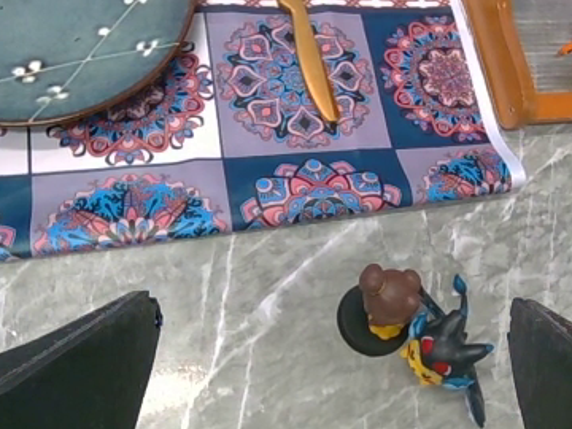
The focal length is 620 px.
The point at <304, 415> has a depth from the camera of 0.359 metres.
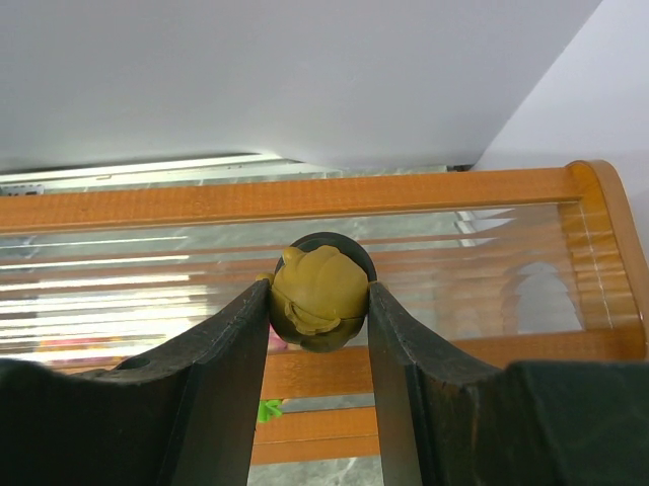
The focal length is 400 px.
The point at <320, 41> has a depth from the camera of 0.347 metres.
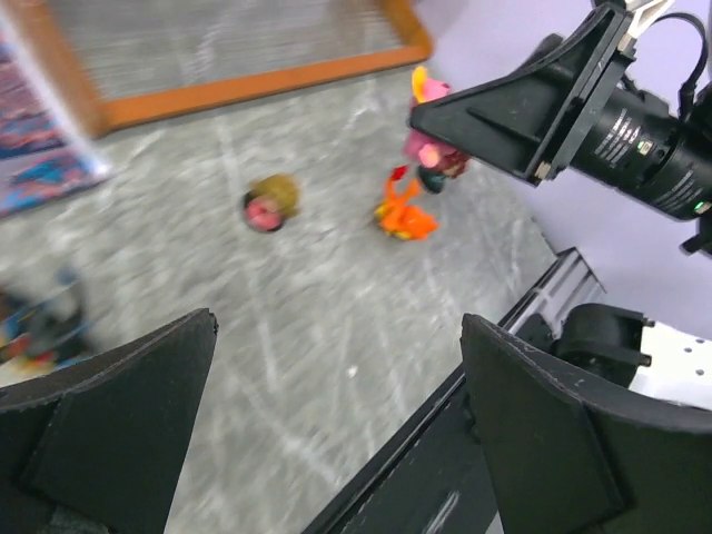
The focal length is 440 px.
The point at <699, 298> has a depth from the camera of 0.634 metres.
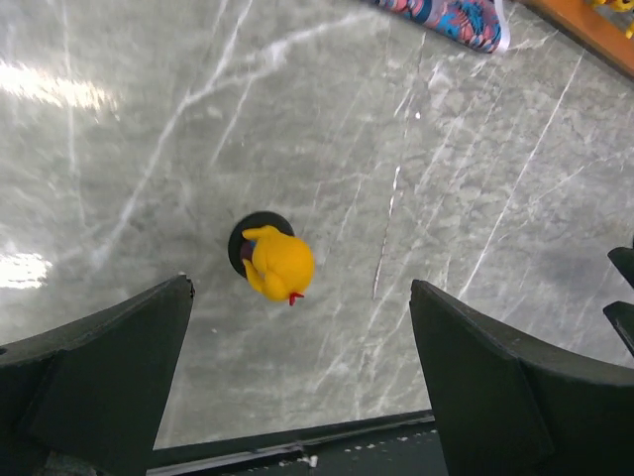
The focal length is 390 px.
The point at <114, 460> has a depth from the camera of 0.093 metres.
